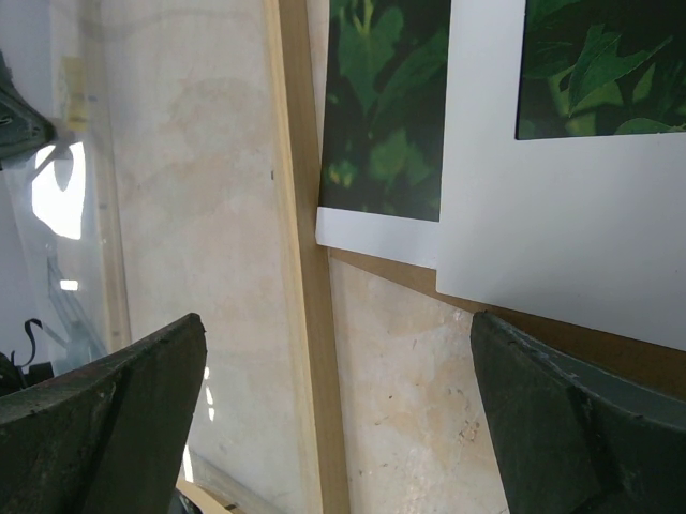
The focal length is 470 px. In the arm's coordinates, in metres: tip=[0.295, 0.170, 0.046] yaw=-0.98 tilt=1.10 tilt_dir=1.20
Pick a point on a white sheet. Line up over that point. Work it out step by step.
White sheet: pixel (621, 235)
Spot straight below the gripper: (414, 311)
Gap right in the picture: about 0.071 m
Gap up in the picture: about 0.029 m
Picture right, in the arm's axes = (cos(yaw), sin(yaw)) = (cos(-0.98), sin(-0.98)) = (0.557, -0.830)
Picture up, in the arm's axes = (-sin(yaw), cos(yaw)) = (0.830, 0.557)
Move = gap right * picture right + gap up * picture up = 0.071 * (0.557, -0.830) + 0.029 * (0.830, 0.557) = (0.064, -0.043) m
Goal = tip + move = (0.295, 0.170) + (0.064, -0.043) = (0.359, 0.127) m
Distance to move = sqrt(0.064^2 + (-0.043)^2) = 0.077 m
Lined up to begin with (within 0.02 m)? 0.077 >= 0.02, so no
